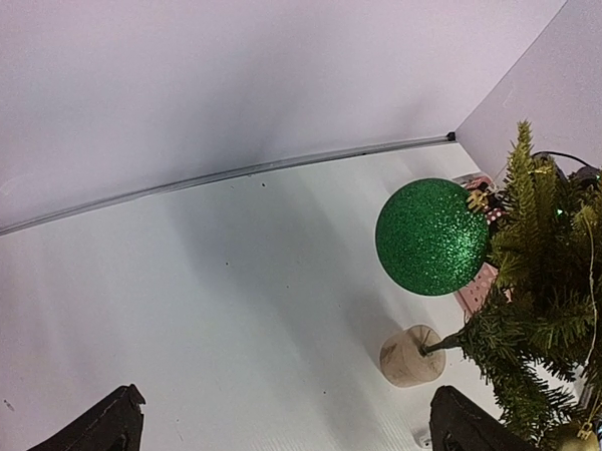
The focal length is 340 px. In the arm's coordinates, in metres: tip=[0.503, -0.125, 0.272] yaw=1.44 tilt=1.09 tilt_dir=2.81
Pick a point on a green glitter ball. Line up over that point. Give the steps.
Green glitter ball: at (430, 238)
Spot straight below the gripper: (193, 429)
Offset right in the picture ≈ 0.092 m
Offset up in the picture ≈ 0.094 m
Picture right, in the arm's axes = (cos(yaw), sin(yaw)) = (cos(1.44), sin(1.44)) = (0.130, 0.991)
Picture up, in the arm's axes = (-sin(yaw), cos(yaw)) = (-0.991, 0.130)
Move = offset right × picture right + offset up × picture up = 0.092 × (0.130, 0.991) + 0.094 × (-0.991, 0.130) = (-0.081, 0.103) m
New position = tip + move = (0.503, -0.125) + (-0.081, 0.103) = (0.422, -0.022) m
Distance to move = √((-0.081)² + 0.103²) = 0.131 m
Lined up before moving (within 0.02 m)? 0.131 ≥ 0.02, so no
